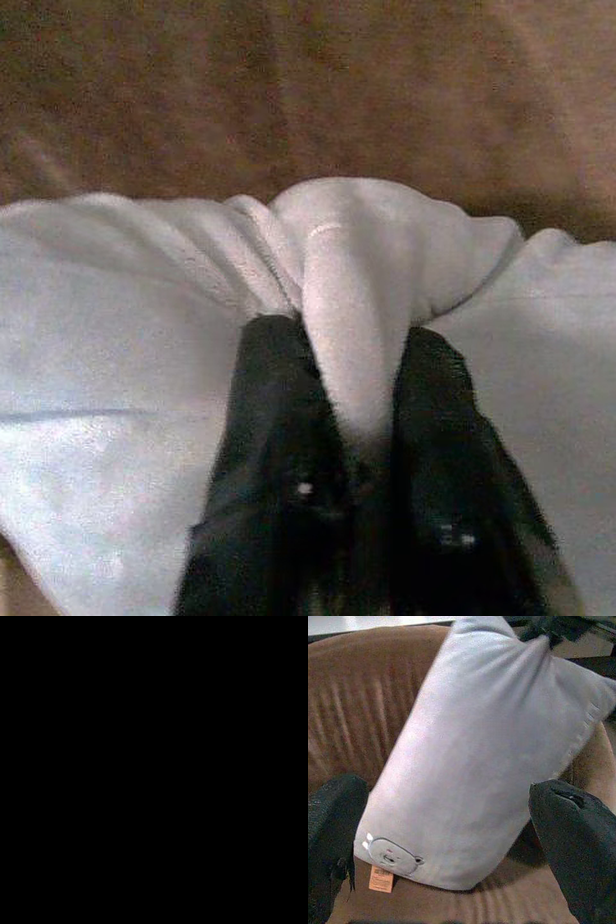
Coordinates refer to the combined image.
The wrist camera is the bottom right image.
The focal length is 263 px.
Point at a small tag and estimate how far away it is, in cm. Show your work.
Location: (380, 878)
Edges: (369, 877), (392, 882)
Apparent size = √((392 - 369)² + (882 - 877)²) = 24 px
Real size ≈ 4.5 cm
Distance from the camera = focal length × real size / apparent size = 263 × 4.5 / 24 = 49.3 cm
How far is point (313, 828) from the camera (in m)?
0.064
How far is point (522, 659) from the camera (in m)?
0.316
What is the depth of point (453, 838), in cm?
40.9
